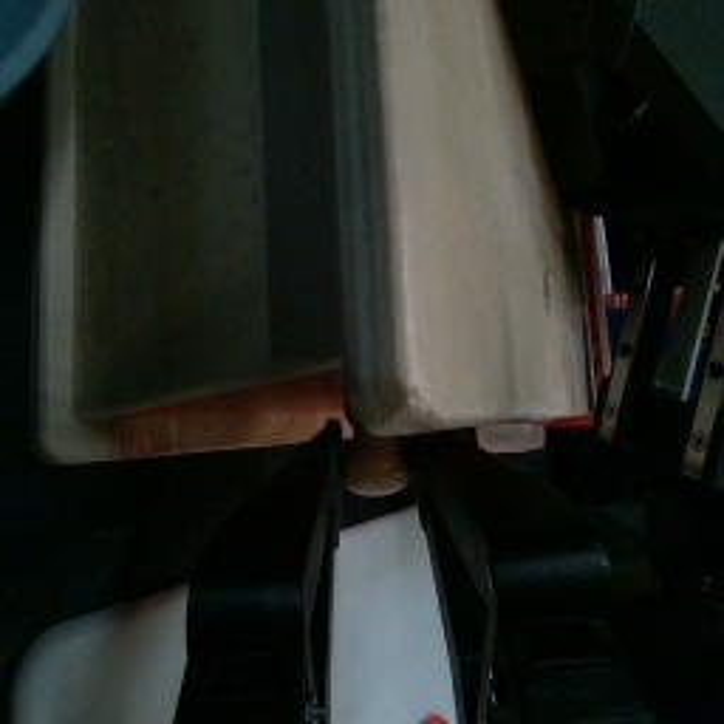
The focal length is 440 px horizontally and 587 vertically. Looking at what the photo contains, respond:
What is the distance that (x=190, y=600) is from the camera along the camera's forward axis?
70mm

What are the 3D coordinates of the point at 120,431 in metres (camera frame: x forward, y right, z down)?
(0.117, -0.066, 0.013)

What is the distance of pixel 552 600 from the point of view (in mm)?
71

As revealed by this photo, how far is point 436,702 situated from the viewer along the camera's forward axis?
23.6cm

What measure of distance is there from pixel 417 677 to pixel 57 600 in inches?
6.77

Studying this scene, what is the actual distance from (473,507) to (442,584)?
0.033m

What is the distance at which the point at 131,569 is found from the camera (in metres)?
0.125

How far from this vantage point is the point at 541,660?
0.068 metres

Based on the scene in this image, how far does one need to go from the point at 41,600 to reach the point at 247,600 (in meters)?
0.074

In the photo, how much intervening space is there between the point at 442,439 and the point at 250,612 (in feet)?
0.204

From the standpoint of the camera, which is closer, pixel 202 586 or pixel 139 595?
pixel 202 586

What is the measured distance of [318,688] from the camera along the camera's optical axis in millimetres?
99

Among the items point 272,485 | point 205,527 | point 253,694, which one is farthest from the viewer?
point 205,527

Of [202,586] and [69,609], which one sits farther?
[69,609]

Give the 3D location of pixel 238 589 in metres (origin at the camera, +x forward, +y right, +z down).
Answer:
(0.071, -0.020, 0.027)

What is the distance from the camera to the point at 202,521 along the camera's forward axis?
0.144m

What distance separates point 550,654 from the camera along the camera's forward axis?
68 millimetres

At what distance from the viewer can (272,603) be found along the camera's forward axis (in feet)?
0.230

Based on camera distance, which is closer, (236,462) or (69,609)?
(69,609)

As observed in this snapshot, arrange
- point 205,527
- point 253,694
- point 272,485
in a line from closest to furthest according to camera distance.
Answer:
point 253,694 → point 272,485 → point 205,527

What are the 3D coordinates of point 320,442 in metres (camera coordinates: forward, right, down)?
(0.122, -0.012, 0.015)
